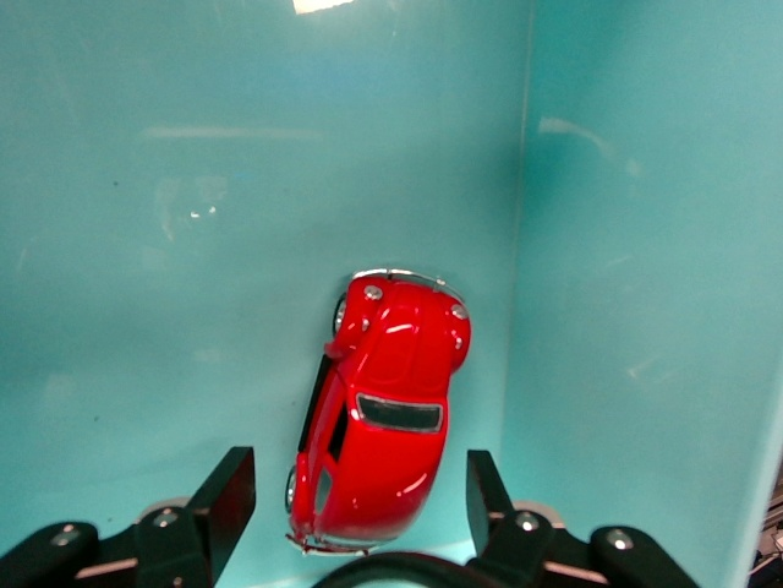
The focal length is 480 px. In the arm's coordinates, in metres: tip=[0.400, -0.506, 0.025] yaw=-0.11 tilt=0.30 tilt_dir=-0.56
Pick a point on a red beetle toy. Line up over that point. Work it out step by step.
Red beetle toy: pixel (376, 423)
Where the gripper would land: (363, 468)
Offset right in the image ≈ 0.004 m
Offset up in the image ≈ 0.019 m
Image right, in the arm's axes = (cos(yaw), sin(yaw)) = (cos(-0.11), sin(-0.11)) = (0.994, -0.110)
Image up, in the arm's axes = (-sin(yaw), cos(yaw)) = (0.110, 0.994)
Move = offset right × image right + offset up × image up = 0.004 × (0.994, -0.110) + 0.019 × (0.110, 0.994) = (0.006, 0.018) m
Target = tip + move = (0.400, -0.506) + (0.006, 0.018) = (0.406, -0.488) m
Distance to move = √(0.006² + 0.018²) = 0.019 m
Already lined up (within 0.02 m)? 0.019 < 0.02, so yes
